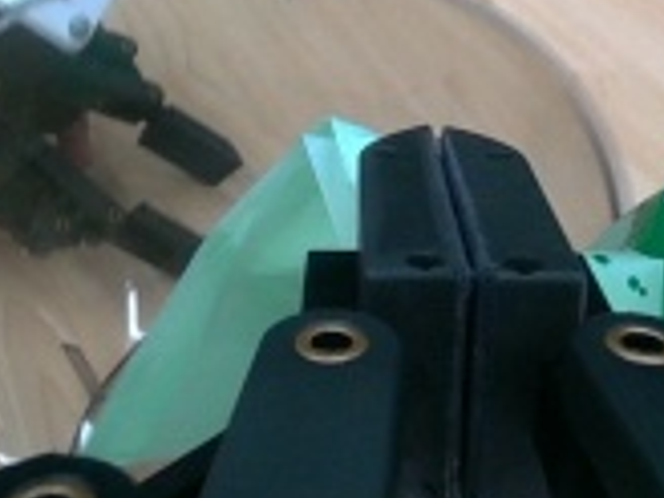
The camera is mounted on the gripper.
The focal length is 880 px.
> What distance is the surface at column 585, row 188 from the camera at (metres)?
About 0.187 metres from the camera.
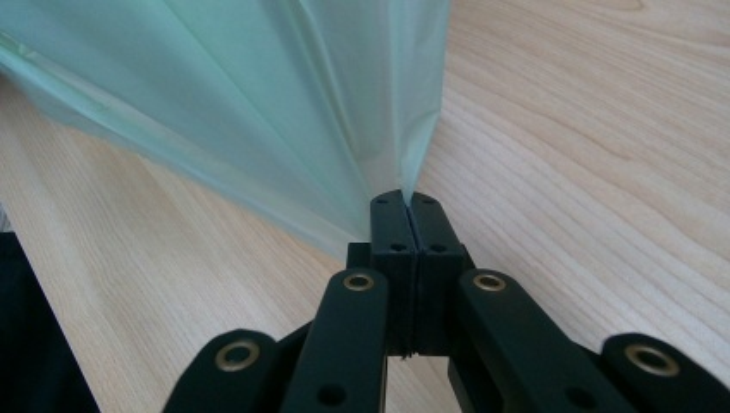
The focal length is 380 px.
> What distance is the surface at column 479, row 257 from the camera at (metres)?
About 0.170 metres from the camera.
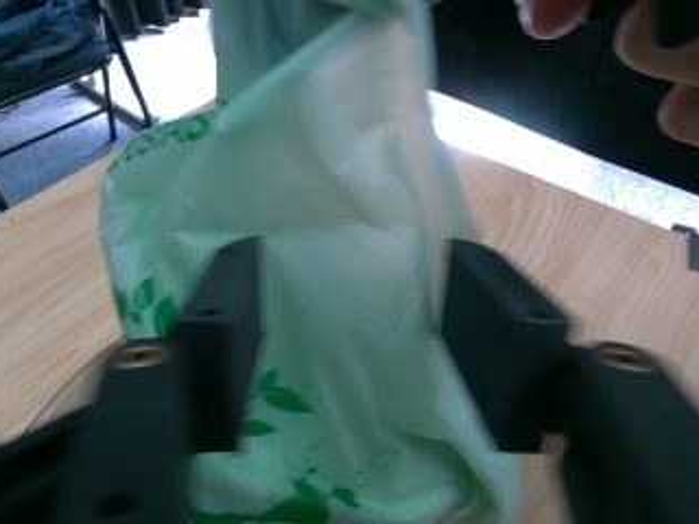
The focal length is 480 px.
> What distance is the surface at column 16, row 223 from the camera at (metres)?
About 0.407 metres from the camera.
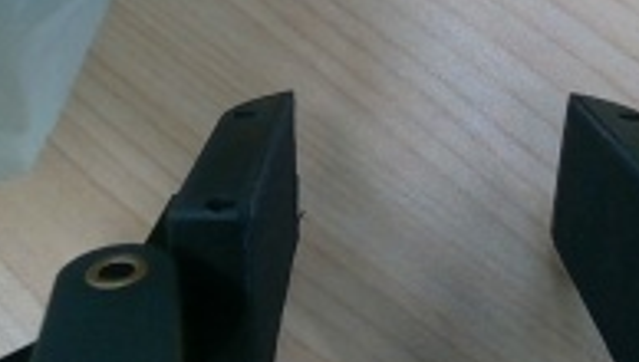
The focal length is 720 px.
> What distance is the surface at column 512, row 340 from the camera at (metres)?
About 0.108 metres from the camera.
